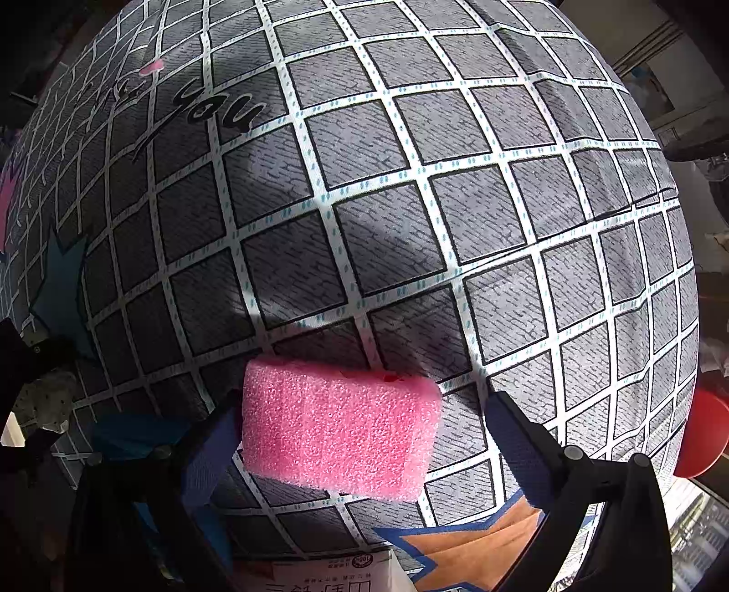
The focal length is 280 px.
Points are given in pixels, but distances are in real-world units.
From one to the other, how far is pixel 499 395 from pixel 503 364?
1.8 cm

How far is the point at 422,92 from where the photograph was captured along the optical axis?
0.101 meters

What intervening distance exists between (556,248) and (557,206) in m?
0.021

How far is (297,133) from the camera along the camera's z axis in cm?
10.4

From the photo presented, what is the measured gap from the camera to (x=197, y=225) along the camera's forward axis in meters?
0.108

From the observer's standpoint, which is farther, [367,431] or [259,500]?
[259,500]

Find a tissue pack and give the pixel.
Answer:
(319,574)

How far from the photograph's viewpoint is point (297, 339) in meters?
0.113

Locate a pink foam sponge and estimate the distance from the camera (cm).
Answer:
(340, 428), 9.0 cm

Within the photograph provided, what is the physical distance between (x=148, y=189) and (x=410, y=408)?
164 millimetres

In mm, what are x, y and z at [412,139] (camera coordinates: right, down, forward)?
(20, -74, 104)

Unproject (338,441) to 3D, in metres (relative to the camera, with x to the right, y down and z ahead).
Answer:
(-0.010, 0.045, 0.090)

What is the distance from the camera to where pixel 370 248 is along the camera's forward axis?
109 mm

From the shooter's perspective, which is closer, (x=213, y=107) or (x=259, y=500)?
(x=213, y=107)

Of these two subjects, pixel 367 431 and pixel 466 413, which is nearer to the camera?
pixel 367 431

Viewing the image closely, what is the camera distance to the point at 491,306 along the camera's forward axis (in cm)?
11.1

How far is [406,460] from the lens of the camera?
0.089 metres

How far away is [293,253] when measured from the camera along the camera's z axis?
0.109 metres

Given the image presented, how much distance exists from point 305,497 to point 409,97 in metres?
0.204
